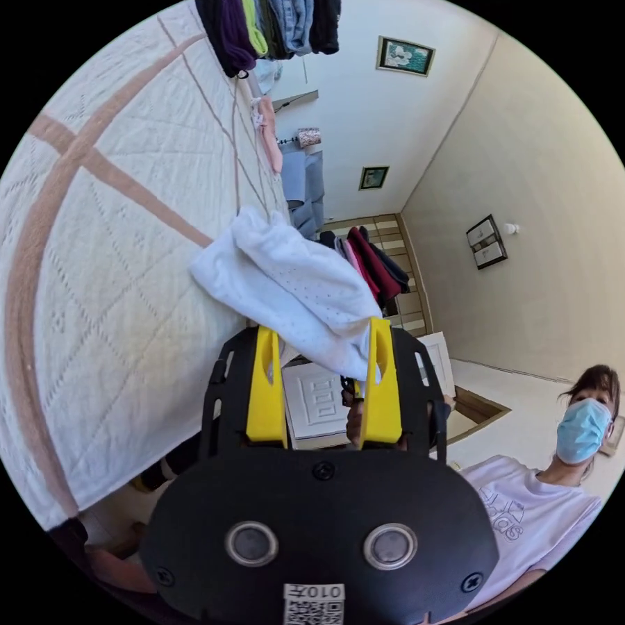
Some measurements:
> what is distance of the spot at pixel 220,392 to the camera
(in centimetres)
8
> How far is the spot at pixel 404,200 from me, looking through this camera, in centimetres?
330
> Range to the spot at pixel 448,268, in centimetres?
270
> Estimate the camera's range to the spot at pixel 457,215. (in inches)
84
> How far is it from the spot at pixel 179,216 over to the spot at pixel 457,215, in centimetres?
327
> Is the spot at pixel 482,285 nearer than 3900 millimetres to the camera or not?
Yes
